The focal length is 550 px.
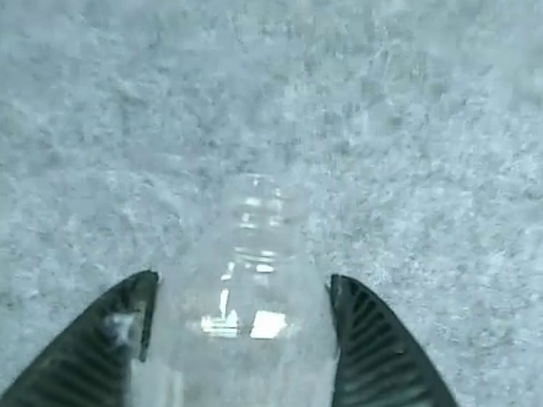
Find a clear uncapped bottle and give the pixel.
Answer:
[246,248]

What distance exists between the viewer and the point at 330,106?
0.15 metres

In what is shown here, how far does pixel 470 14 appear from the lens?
14.6 cm

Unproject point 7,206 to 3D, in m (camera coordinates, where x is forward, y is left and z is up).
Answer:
(0.155, 0.075, -0.001)

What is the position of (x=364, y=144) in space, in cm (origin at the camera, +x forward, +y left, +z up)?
(15.6, -2.6, 1.7)

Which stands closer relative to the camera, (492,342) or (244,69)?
(244,69)

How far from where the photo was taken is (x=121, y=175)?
0.15 meters

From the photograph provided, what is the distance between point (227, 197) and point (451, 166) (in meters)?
0.07

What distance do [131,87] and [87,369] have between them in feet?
0.26

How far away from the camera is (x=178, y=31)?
0.14 meters

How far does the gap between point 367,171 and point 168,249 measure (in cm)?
6.2

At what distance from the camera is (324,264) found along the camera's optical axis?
168mm

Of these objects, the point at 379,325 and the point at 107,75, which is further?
the point at 107,75

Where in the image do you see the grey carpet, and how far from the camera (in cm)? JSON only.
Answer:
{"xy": [33, 76], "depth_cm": 14.3}

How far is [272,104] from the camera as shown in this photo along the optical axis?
150mm

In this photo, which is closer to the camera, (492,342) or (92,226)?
(92,226)

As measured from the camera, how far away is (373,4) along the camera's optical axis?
0.468 feet

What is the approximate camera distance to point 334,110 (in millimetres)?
152

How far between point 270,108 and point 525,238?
8.7 cm
